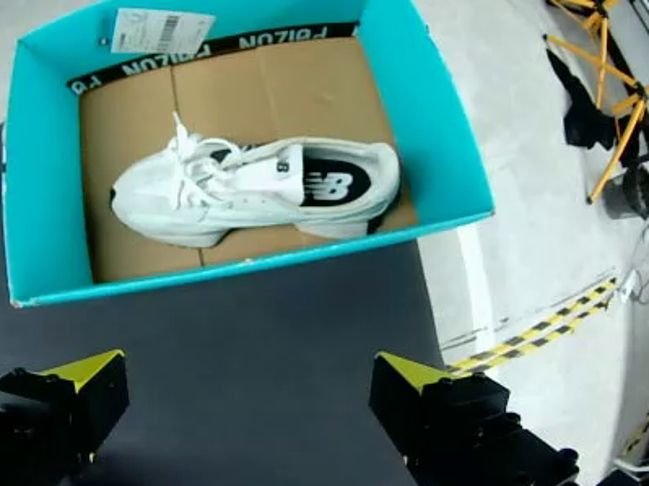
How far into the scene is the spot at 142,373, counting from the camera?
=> approx. 34.5 centimeters
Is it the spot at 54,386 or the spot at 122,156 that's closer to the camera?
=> the spot at 54,386
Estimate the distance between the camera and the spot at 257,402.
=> approx. 36.3 centimeters
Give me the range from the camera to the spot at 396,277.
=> approx. 39.9 centimeters
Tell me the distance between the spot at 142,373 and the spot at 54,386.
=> approx. 34.5 centimeters
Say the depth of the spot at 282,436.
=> approx. 36.4 centimeters
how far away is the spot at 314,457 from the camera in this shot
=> approx. 36.7 centimeters
